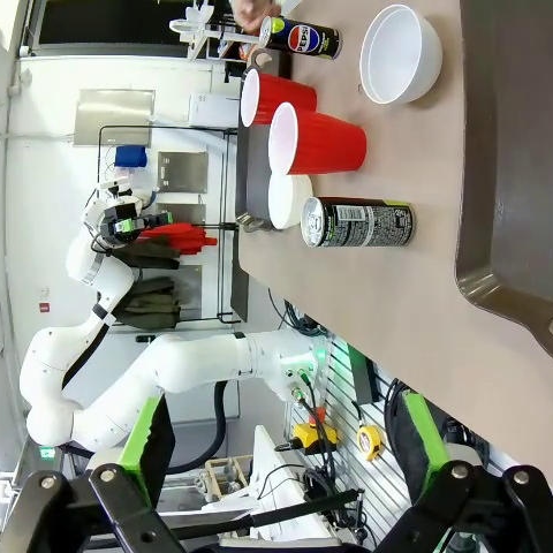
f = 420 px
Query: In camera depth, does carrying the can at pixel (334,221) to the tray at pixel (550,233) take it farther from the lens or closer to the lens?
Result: closer
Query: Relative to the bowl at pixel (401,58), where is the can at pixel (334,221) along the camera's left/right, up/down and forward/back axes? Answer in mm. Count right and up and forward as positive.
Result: [-90, -203, -24]
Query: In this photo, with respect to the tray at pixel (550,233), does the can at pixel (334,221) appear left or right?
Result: left
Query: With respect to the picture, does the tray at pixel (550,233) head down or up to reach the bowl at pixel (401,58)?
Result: up
